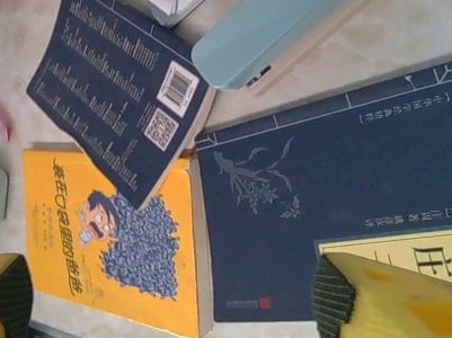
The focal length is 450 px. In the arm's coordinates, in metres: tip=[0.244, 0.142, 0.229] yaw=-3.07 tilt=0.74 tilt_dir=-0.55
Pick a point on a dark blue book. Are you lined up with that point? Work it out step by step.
Dark blue book: at (339, 183)
Where the gripper would land if lowered vertically: (380, 153)
Gap right in the picture ≈ -0.023 m
Gap up in the picture ≈ -0.020 m
Picture right, in the arm's axes = (cos(yaw), sin(yaw)) = (cos(-3.07), sin(-3.07)) = (-0.997, -0.072)
Picture up, in the arm's axes = (-sin(yaw), cos(yaw)) = (0.072, -0.997)
Move = gap right × picture right + gap up × picture up = -0.023 × (-0.997, -0.072) + (-0.020) × (0.072, -0.997) = (0.021, 0.022) m
Target = tip + move = (0.244, 0.142) + (0.021, 0.022) = (0.265, 0.164) m
Length of the move = √(0.021² + 0.022²) = 0.030 m
Lined up (within 0.02 m)? 0.030 ≥ 0.02, so no
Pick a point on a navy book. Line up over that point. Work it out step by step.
Navy book: at (104, 81)
Where the gripper would land if lowered vertically: (380, 153)
Gap right in the picture ≈ -0.220 m
Gap up in the picture ≈ 0.044 m
Picture right, in the arm's axes = (cos(yaw), sin(yaw)) = (cos(-3.07), sin(-3.07)) = (-0.997, -0.072)
Picture up, in the arm's axes = (-sin(yaw), cos(yaw)) = (0.072, -0.997)
Move = gap right × picture right + gap up × picture up = -0.220 × (-0.997, -0.072) + 0.044 × (0.072, -0.997) = (0.223, -0.028) m
Target = tip + move = (0.244, 0.142) + (0.223, -0.028) = (0.467, 0.114) m
Length of the move = √(0.223² + (-0.028)²) = 0.225 m
Lined up before moving (within 0.02 m)? 0.225 ≥ 0.02, so no
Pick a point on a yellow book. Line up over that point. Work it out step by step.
Yellow book: at (131, 265)
Where the gripper would land if lowered vertically: (380, 153)
Gap right in the picture ≈ -0.192 m
Gap up in the picture ≈ -0.112 m
Picture right, in the arm's axes = (cos(yaw), sin(yaw)) = (cos(-3.07), sin(-3.07)) = (-0.997, -0.072)
Picture up, in the arm's axes = (-sin(yaw), cos(yaw)) = (0.072, -0.997)
Move = gap right × picture right + gap up × picture up = -0.192 × (-0.997, -0.072) + (-0.112) × (0.072, -0.997) = (0.183, 0.125) m
Target = tip + move = (0.244, 0.142) + (0.183, 0.125) = (0.427, 0.267) m
Length of the move = √(0.183² + 0.125²) = 0.222 m
Lined up before moving (within 0.02 m)? 0.222 ≥ 0.02, so no
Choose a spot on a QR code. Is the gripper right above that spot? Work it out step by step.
QR code: at (160, 130)
Where the gripper would land if lowered vertically: (380, 153)
Gap right in the picture ≈ -0.156 m
Gap up in the picture ≈ 0.006 m
Picture right, in the arm's axes = (cos(yaw), sin(yaw)) = (cos(-3.07), sin(-3.07)) = (-0.997, -0.072)
Picture up, in the arm's axes = (-sin(yaw), cos(yaw)) = (0.072, -0.997)
Move = gap right × picture right + gap up × picture up = -0.156 × (-0.997, -0.072) + 0.006 × (0.072, -0.997) = (0.156, 0.005) m
Target = tip + move = (0.244, 0.142) + (0.156, 0.005) = (0.400, 0.147) m
Length of the move = √(0.156² + 0.005²) = 0.156 m
Lined up (within 0.02 m)? 0.156 ≥ 0.02, so no
